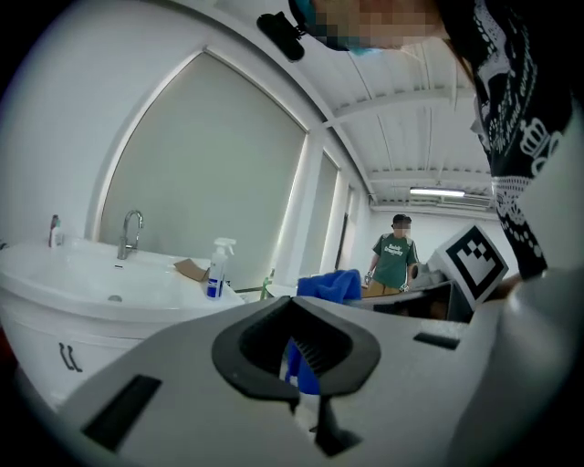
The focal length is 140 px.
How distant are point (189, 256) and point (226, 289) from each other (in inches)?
21.10

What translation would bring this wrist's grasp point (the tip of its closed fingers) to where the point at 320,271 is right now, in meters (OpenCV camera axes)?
(0.546, 0.677, 2.244)

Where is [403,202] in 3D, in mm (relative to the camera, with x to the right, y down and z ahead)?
(3047, -732, 3024)

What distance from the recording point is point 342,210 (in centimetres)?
241.1

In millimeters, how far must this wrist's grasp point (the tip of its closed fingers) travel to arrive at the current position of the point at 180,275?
739

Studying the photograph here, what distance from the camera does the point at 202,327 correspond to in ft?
0.185

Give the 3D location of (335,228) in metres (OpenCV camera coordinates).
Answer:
(0.813, -0.033, 2.370)

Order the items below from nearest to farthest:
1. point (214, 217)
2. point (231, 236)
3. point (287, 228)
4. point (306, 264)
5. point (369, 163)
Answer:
point (214, 217) → point (231, 236) → point (287, 228) → point (306, 264) → point (369, 163)

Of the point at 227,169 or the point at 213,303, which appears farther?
the point at 227,169

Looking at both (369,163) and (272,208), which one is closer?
(272,208)

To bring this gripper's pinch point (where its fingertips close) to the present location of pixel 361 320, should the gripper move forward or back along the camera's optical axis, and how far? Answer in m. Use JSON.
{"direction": "back", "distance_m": 0.044}

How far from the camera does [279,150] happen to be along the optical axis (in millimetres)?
1374

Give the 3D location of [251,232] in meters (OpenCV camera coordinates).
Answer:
(-0.355, 0.017, 1.257)

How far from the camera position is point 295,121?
4.875 feet

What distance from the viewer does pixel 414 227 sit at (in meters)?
2.744

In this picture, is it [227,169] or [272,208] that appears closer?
[227,169]

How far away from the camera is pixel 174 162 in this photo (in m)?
0.709

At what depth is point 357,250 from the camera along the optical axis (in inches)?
118.79

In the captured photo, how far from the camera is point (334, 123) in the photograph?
156.0cm

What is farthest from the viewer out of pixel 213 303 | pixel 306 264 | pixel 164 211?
pixel 306 264

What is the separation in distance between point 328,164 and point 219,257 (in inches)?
89.39

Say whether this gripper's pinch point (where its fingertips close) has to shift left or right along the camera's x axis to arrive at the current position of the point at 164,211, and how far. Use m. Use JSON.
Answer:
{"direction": "left", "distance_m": 0.820}

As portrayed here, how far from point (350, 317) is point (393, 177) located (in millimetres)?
3235

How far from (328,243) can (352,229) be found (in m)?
0.879

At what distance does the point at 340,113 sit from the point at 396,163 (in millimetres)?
1549

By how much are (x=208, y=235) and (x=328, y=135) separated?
205.2 cm

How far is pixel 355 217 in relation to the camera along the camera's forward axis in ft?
9.439
